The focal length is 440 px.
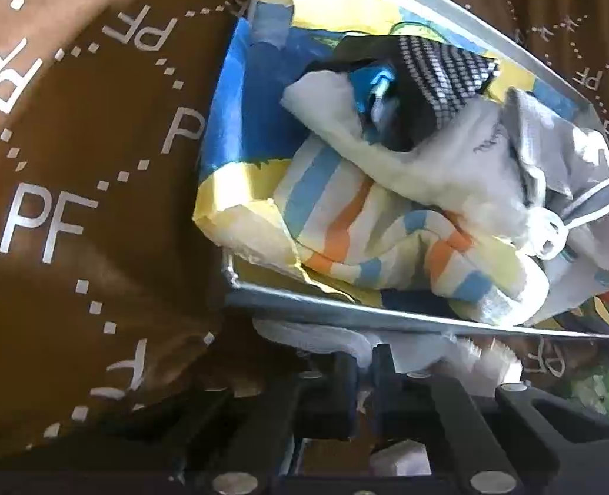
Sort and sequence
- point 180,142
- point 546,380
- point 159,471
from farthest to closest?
1. point 546,380
2. point 180,142
3. point 159,471

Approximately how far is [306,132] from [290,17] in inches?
2.38

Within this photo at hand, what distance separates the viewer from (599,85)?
384 mm

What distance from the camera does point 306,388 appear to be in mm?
102

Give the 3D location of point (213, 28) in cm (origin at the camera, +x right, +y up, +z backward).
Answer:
(-4.9, 11.1, -20.3)

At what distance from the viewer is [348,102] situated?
0.170m

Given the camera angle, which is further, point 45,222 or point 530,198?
point 530,198

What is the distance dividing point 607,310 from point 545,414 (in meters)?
0.200

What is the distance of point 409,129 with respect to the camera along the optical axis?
16.9cm

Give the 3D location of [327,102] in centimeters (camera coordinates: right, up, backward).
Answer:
(0.8, 5.9, -17.2)

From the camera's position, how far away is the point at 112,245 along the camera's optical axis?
0.142 metres

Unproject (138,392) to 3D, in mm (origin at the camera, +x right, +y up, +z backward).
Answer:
(-52, -44, -124)

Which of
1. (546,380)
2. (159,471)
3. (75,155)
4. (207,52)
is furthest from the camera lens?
(546,380)

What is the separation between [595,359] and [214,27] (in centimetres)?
30.5

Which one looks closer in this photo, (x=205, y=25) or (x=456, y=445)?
(x=456, y=445)

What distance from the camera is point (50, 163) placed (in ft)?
0.458

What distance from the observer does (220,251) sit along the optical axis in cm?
13.1

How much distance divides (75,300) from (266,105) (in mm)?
104

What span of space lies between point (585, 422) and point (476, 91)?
157 mm

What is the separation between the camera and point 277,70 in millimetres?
177

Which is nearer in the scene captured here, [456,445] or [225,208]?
[456,445]

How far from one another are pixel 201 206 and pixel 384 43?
116mm

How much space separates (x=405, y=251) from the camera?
0.558ft
